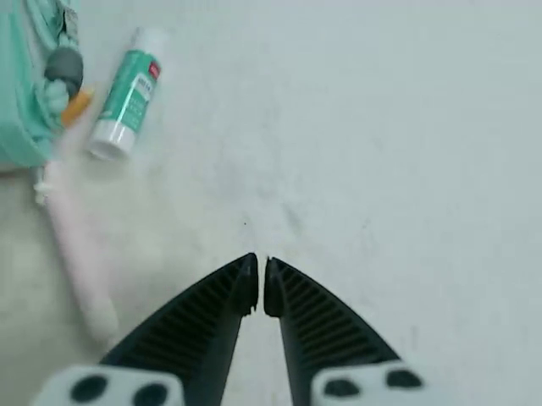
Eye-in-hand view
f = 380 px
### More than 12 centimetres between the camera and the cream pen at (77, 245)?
yes

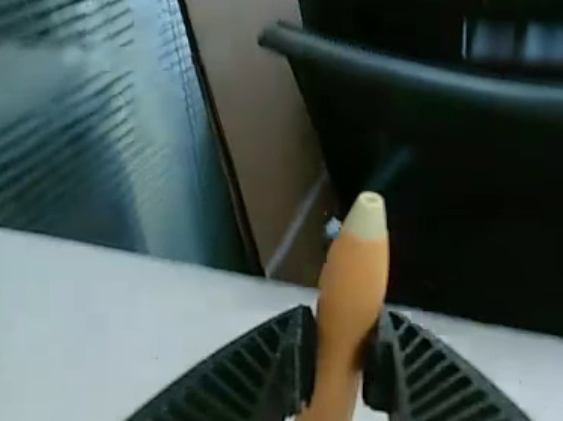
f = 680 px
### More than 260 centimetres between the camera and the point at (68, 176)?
no

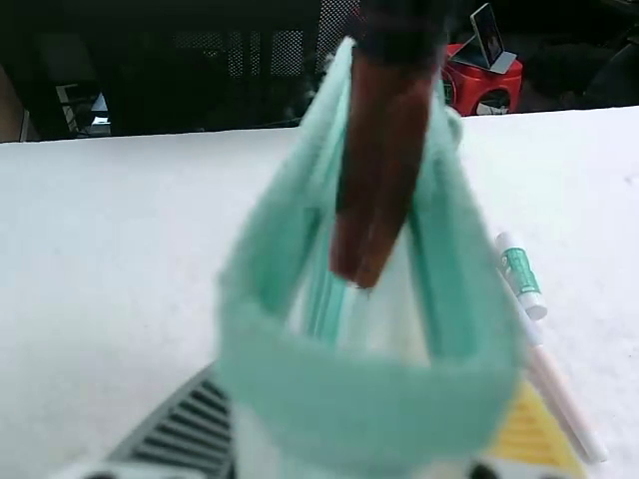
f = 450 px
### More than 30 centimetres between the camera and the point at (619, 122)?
yes

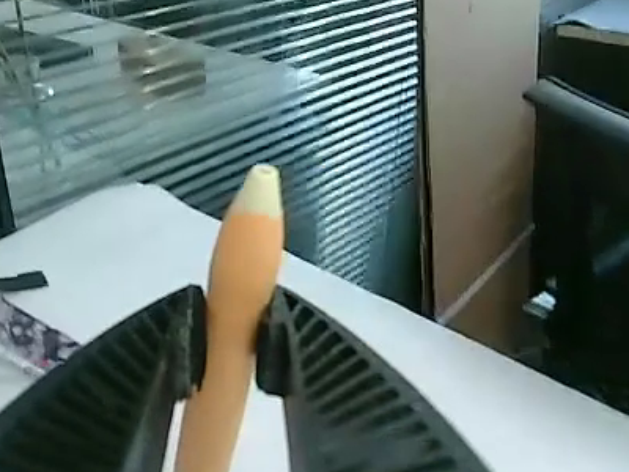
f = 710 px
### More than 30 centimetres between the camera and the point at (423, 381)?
yes

